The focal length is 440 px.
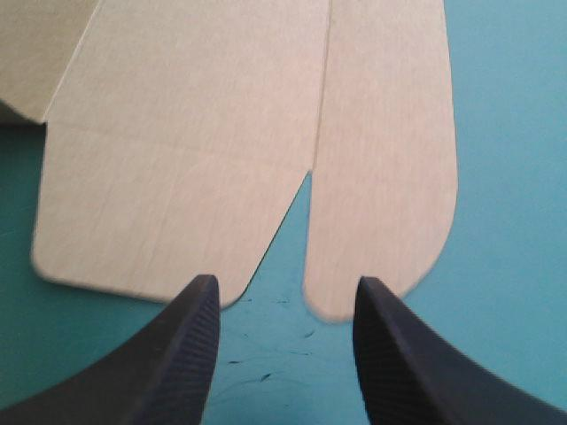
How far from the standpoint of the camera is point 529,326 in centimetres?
26.1

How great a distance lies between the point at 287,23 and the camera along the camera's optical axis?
1.228ft

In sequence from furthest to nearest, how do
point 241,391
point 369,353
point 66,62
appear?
point 66,62, point 241,391, point 369,353

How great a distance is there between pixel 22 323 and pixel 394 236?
0.743 ft

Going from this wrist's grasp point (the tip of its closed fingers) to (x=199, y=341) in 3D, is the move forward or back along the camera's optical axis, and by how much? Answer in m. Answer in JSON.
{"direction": "back", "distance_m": 0.025}

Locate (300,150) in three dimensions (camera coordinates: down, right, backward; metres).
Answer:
(-0.029, 0.013, -0.311)

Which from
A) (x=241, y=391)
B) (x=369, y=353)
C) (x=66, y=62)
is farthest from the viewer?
(x=66, y=62)

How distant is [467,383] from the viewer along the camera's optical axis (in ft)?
0.235

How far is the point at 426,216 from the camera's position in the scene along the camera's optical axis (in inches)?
11.52

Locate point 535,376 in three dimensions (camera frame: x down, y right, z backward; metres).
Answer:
(0.104, 0.142, -0.248)

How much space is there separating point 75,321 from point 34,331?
0.022 meters

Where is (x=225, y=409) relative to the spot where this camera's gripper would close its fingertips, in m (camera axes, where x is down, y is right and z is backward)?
(0.082, -0.031, -0.110)

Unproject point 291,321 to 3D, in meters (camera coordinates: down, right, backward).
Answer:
(0.076, 0.005, -0.255)

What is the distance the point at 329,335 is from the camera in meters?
0.253

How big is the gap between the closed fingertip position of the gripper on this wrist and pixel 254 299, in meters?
0.143

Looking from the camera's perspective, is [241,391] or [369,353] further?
[241,391]

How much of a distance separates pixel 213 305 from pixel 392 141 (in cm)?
24.2

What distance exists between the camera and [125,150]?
11.66 inches

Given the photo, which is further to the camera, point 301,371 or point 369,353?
point 301,371

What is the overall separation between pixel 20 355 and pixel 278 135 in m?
0.205

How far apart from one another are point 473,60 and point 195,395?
0.356 m

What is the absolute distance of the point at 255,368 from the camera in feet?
0.795

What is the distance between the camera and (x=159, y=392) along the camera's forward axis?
0.224 feet

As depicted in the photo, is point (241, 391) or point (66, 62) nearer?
point (241, 391)

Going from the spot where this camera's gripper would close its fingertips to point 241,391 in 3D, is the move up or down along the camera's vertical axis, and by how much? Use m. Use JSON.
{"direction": "down", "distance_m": 0.075}

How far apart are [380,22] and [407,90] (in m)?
0.077

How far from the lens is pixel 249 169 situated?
11.74 inches
